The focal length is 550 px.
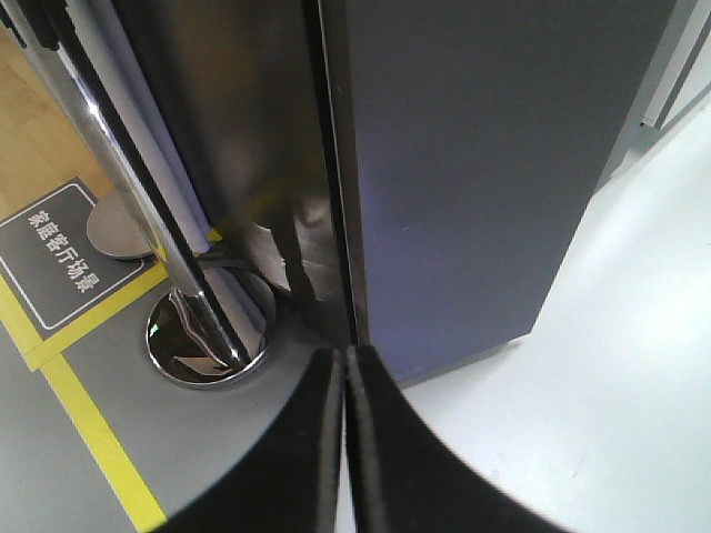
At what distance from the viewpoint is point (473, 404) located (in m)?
1.099

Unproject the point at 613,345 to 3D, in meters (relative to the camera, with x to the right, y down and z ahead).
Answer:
(0.559, 0.203, 1.128)

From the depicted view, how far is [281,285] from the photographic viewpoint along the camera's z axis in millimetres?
1210

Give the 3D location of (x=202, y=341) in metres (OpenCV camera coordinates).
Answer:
(-0.296, 0.206, 1.196)

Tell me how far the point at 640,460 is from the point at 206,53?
1008 millimetres

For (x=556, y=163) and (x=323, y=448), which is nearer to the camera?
(x=323, y=448)

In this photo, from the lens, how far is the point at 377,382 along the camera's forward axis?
0.100 meters

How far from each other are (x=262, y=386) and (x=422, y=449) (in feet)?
3.772

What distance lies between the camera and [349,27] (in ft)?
1.539

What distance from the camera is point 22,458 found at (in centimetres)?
111.9

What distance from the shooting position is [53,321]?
1.284 m

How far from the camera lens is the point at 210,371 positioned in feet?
3.837

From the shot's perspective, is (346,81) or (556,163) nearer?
(346,81)

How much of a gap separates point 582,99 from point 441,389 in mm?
672

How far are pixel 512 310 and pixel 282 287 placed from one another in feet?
1.586

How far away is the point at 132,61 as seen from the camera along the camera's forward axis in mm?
925

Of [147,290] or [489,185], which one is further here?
[147,290]

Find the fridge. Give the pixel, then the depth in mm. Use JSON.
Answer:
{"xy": [479, 168], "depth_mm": 683}
